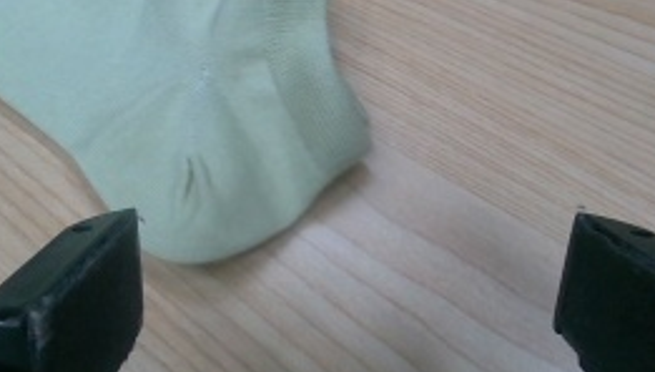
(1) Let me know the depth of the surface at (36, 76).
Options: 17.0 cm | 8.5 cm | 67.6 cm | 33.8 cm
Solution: 17.0 cm
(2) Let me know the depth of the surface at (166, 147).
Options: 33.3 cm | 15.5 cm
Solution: 15.5 cm
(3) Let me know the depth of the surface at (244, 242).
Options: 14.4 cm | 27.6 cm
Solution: 14.4 cm
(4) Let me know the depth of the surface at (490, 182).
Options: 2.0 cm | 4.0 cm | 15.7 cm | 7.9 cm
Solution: 15.7 cm
